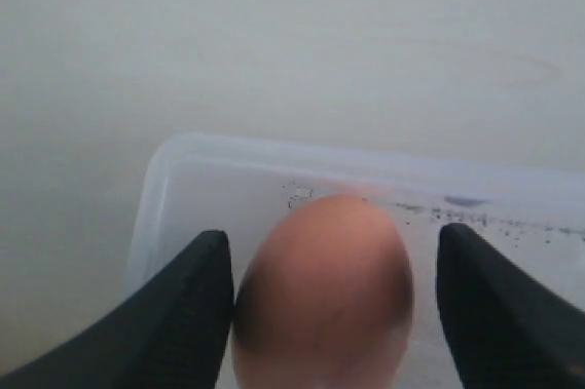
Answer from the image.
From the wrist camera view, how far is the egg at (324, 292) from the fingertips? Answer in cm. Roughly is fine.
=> 2 cm.
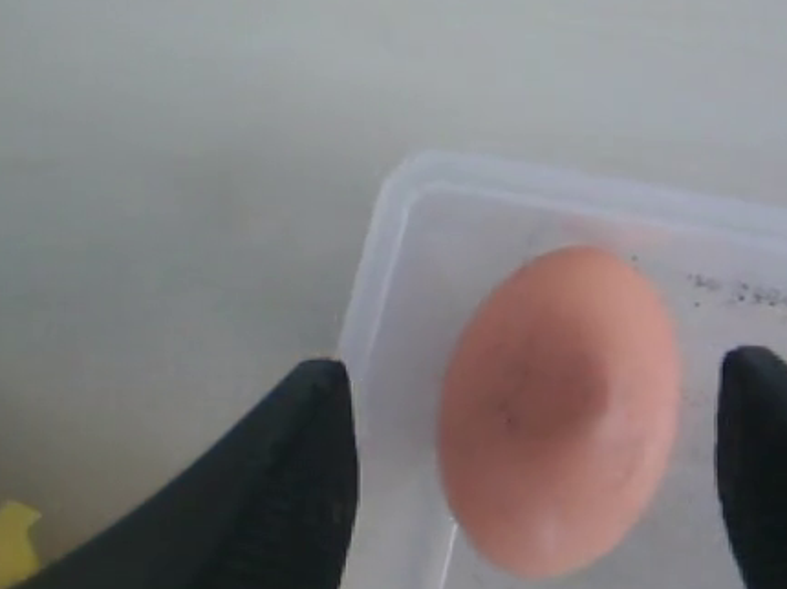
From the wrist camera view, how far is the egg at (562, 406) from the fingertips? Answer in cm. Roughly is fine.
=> 3 cm.
